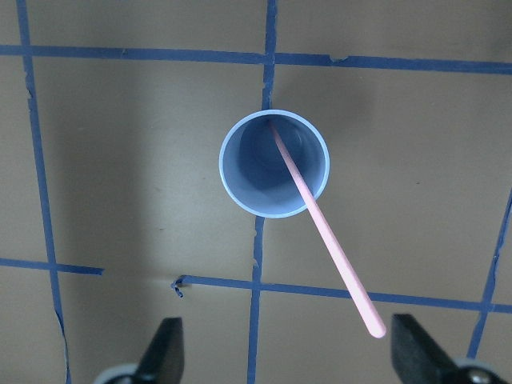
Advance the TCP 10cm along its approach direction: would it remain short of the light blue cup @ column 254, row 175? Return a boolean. True
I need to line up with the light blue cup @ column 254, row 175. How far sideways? The TCP must translate sideways to align with the light blue cup @ column 254, row 175, by 1.5cm left.
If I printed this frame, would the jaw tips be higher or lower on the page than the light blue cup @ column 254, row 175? The jaw tips are lower in the frame.
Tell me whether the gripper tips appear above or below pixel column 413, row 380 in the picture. In the picture, the gripper tips are above pixel column 413, row 380.
